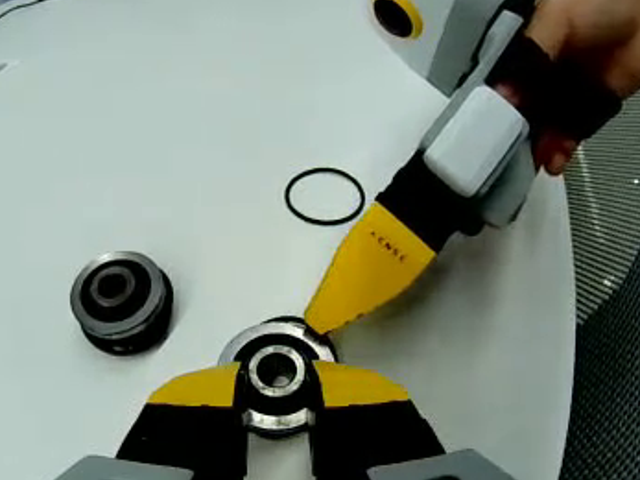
Estimate the real-world distance between the metal wheel at <275, 368> and the point at <541, 296>. Answer in millimetres.
139

Is the point at <194, 213> or is the metal wheel at <275, 368> the farther one from the camera?
point at <194, 213>

Along the viewing direction, how far away is the point at <168, 349> (millimetres)?
149

From the camera, how far is the point at <150, 111> (millimetres)?
262

Where along the depth axis is the point at <318, 72>, counting from the camera (millimetres)?
315

Depth estimate for the point at <541, 296>, please. Answer in millimetres.
179

What depth would a depth sensor at the camera report for the point at <69, 216> (millimetres)?
189

